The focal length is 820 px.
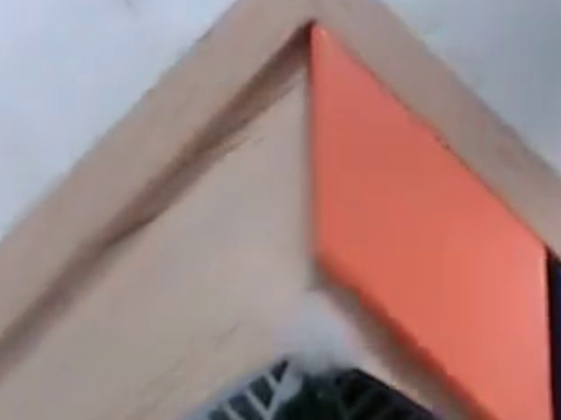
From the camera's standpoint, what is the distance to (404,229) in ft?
0.42

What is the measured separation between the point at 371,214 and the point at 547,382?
0.04m

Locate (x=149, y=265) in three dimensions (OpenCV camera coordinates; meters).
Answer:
(-0.021, 0.009, 0.132)

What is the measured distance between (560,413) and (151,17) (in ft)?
0.30

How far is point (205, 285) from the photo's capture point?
13.2cm

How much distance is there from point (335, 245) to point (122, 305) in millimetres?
35

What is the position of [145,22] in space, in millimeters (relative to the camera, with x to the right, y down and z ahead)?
(-22, -31, 139)

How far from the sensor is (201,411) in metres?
0.11

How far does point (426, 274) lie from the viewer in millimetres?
128

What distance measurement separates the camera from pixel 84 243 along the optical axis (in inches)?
5.18

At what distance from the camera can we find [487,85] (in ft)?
0.45

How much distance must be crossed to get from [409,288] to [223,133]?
3.9cm

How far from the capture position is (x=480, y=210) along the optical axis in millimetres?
129

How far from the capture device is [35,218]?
0.13m

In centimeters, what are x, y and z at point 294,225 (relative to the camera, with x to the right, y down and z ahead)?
(0.2, 0.3, 13.3)

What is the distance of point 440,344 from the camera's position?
0.13 metres

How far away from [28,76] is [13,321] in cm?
3.9
